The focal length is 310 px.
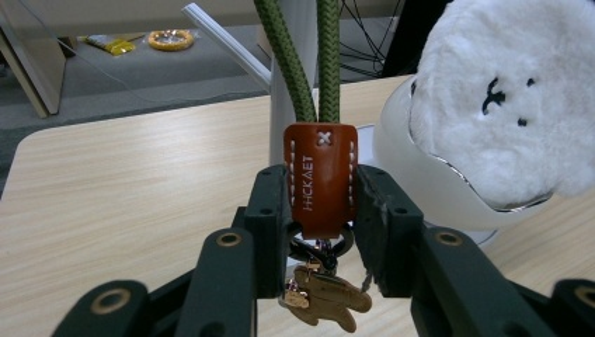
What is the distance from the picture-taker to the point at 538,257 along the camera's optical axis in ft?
0.826

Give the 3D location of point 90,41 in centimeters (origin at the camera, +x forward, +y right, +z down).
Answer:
(185.6, -127.2, -78.1)

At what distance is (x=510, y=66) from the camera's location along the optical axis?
19.2 cm

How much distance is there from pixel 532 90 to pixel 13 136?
1.633m

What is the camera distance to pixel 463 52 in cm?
18.6

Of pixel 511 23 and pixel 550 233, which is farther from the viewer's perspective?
pixel 550 233

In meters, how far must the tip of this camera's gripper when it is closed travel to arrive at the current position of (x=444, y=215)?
0.140

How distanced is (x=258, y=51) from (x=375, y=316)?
2.045 meters

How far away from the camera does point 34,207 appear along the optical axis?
0.796 feet

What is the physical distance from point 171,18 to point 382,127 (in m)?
1.395

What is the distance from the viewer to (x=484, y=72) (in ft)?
0.621

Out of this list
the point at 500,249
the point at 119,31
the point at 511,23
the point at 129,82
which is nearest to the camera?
the point at 511,23

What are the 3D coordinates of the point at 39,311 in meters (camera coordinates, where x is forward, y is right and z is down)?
(0.188, -0.160, 0.088)

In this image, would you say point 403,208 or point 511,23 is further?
point 511,23

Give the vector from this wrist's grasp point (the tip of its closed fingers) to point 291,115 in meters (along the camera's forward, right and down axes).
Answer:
(0.033, -0.013, -0.033)

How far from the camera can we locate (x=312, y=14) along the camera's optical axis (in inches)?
4.58

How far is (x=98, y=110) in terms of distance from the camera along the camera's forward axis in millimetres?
1399

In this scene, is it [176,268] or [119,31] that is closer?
[176,268]

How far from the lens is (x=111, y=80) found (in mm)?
1584

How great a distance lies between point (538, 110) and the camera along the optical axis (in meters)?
0.198

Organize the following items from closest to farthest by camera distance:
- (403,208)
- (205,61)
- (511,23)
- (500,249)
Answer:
(403,208) → (511,23) → (500,249) → (205,61)

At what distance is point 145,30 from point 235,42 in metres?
1.430

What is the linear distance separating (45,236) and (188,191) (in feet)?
0.347

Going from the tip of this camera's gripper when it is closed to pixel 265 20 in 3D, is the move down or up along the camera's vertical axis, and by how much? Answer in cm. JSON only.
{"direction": "up", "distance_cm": 5.1}

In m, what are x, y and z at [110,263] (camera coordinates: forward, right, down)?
(0.214, -0.133, 0.067)

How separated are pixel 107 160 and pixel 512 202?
33.6cm

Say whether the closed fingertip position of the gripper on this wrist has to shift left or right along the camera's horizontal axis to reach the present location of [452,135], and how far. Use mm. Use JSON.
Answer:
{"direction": "right", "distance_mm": 89}
